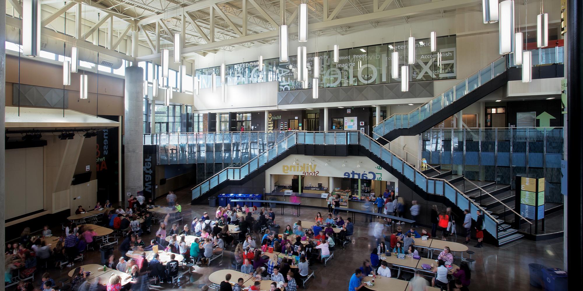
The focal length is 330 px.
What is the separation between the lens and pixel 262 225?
1345 centimetres

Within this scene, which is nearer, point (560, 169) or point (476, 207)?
point (476, 207)

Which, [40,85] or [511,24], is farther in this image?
[40,85]

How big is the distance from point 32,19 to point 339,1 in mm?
15086

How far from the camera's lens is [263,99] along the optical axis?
26.3 metres

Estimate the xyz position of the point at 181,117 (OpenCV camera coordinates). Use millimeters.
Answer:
(-9193, -2326, 27250)

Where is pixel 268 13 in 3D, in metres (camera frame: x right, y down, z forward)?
(-1.46, -8.59, 21.14)

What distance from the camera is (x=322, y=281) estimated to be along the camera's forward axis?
9242 mm

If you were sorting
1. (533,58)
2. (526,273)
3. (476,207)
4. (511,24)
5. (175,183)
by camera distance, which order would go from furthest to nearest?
(175,183), (533,58), (476,207), (526,273), (511,24)

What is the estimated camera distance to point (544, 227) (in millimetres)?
12828

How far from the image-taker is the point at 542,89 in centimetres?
1516

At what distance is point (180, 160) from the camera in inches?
866

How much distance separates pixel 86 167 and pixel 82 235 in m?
9.19

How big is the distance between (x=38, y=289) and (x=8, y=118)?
5.85 metres

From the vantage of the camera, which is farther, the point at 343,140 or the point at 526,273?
the point at 343,140

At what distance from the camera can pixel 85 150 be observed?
18.7 meters

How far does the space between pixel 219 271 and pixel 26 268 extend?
5.67 metres

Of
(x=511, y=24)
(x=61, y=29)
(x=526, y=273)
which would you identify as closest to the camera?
(x=511, y=24)

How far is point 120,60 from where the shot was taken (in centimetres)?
1836

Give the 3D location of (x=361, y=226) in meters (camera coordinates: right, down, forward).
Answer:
(3.15, 3.66, 14.64)

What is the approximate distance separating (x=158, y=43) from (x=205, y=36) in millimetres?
2778

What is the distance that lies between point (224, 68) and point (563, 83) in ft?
43.2

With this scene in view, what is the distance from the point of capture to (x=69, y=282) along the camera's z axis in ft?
30.2
